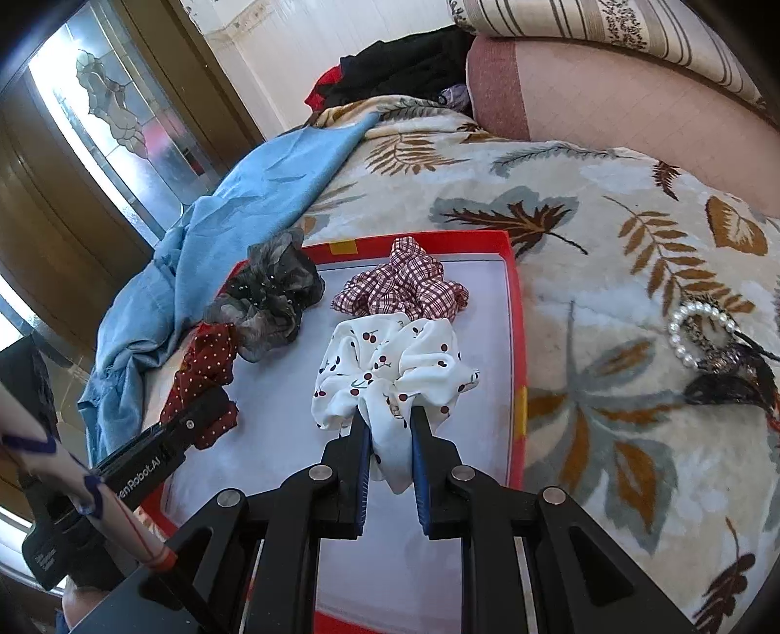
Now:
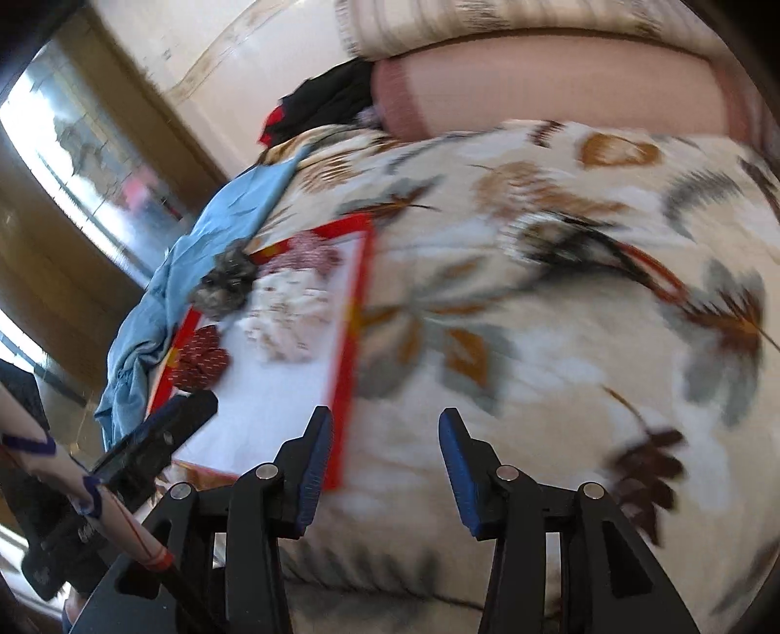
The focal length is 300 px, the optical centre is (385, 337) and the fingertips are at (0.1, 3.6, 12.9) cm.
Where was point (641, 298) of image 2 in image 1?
[761, 426]
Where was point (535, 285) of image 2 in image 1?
[694, 394]
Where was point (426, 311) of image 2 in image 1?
[592, 410]
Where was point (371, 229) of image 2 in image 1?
[508, 258]
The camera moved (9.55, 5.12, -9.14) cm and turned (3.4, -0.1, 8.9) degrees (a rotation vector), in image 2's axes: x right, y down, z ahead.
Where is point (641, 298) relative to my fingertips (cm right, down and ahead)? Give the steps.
Same point in image 1: (761, 426)
Lens distortion: too large to triangulate
Depth by eye ≈ 15.4 cm
Right of the camera ≈ 18.3 cm
Down from the camera ≈ -2.8 cm
From the fingertips = (right, down, depth) − fingertips = (18.3, -2.8, 15.4) − (0.1, 3.6, 12.9) = (18.2, -6.4, 2.5) cm
Between the fingers? no
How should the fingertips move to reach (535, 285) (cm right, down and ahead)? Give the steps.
Same point in image 1: (694, 394)
Lens distortion: too large to triangulate
Depth by eye ≈ 20.1 cm
Right of the camera ≈ 11.2 cm
Down from the camera ≈ -3.9 cm
From the fingertips = (right, down, depth) − fingertips = (11.2, -3.9, 20.1) − (0.1, 3.6, 12.9) = (11.1, -7.5, 7.2) cm
Between the fingers? no
